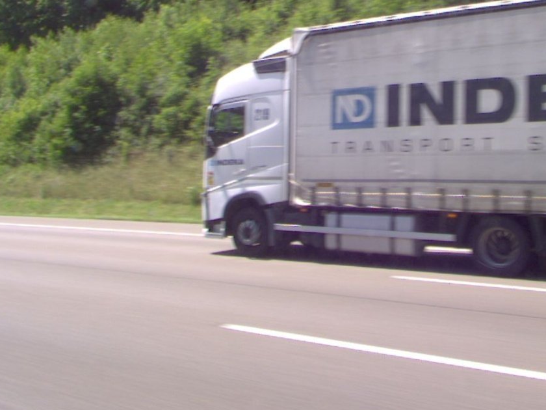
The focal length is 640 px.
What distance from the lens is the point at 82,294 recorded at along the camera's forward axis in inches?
344

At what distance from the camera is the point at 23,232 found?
18765 mm

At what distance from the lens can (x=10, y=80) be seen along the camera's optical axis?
4600cm

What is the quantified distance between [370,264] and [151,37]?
33682 millimetres

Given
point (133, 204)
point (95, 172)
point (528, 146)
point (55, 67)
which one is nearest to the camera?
point (528, 146)

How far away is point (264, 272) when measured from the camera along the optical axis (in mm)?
10367

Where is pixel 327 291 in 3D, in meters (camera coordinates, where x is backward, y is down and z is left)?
(-8.53, 1.11, -0.74)

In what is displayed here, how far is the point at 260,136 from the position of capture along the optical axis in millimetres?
12240

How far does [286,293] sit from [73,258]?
5783 mm

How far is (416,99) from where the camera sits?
996 cm

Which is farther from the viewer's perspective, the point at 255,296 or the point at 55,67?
the point at 55,67

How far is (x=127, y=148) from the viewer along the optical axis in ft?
109

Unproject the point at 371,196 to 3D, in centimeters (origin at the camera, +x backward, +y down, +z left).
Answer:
(-1053, -14, -166)

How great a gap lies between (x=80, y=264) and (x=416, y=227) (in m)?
5.94

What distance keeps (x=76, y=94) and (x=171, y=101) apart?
605cm

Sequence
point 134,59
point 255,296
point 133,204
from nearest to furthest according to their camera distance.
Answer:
point 255,296, point 133,204, point 134,59

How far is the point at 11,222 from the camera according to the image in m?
23.1

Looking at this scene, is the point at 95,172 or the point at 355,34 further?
the point at 95,172

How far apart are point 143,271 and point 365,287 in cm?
388

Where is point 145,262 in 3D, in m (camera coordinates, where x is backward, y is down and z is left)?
(-11.81, 0.98, 2.23)

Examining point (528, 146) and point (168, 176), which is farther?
point (168, 176)

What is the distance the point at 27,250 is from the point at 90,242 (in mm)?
1638

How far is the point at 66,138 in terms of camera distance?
1373 inches
